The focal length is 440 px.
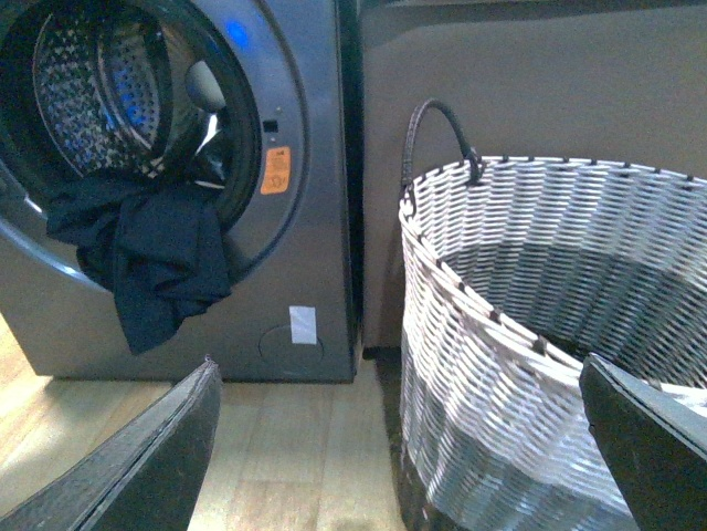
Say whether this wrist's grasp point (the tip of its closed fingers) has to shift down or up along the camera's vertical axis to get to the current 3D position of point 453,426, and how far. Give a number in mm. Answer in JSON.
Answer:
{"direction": "down", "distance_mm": 99}

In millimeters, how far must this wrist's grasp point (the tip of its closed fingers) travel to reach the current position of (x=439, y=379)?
246

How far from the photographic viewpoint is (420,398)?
38.2cm

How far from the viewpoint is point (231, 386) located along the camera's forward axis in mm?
676

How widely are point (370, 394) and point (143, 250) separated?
1.181ft

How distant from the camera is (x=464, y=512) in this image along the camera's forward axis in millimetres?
396

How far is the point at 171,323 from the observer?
56.3 centimetres

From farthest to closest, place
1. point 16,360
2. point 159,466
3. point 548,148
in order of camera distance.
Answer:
point 16,360
point 548,148
point 159,466

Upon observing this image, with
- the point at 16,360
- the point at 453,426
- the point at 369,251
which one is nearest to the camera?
the point at 453,426

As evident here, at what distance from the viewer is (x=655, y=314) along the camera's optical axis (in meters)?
0.520

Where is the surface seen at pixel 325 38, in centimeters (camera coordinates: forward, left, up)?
(37.3, 2.4, 19.8)

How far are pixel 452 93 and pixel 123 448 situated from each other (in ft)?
1.302

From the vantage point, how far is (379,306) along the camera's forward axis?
605mm

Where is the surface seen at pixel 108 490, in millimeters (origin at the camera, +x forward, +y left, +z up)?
(61, 34, -31)

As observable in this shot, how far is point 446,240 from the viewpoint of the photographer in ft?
1.728

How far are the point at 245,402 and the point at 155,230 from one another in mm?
294

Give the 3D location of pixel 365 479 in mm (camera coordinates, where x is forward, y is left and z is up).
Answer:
(622, -16, -296)

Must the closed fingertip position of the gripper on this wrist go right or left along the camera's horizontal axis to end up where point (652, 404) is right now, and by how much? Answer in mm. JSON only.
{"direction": "right", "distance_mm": 49}

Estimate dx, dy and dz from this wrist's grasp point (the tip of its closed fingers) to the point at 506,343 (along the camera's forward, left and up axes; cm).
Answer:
(15.7, -8.2, -2.0)

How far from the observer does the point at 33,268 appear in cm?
61.7

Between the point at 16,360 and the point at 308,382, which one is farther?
the point at 16,360

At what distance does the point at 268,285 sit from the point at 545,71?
0.379 metres

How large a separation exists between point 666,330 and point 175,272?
59.8 cm

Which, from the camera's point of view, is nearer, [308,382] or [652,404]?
[652,404]

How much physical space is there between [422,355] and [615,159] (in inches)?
11.97

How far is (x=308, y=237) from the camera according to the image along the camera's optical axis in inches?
20.37

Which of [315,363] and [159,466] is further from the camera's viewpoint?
[315,363]
